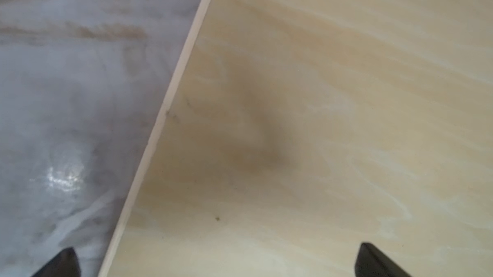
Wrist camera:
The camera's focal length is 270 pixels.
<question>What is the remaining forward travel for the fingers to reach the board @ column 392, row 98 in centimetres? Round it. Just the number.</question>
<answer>6</answer>
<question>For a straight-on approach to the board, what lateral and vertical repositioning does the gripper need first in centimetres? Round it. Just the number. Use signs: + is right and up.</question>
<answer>(9, 3)</answer>
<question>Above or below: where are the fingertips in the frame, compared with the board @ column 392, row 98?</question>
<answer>below</answer>
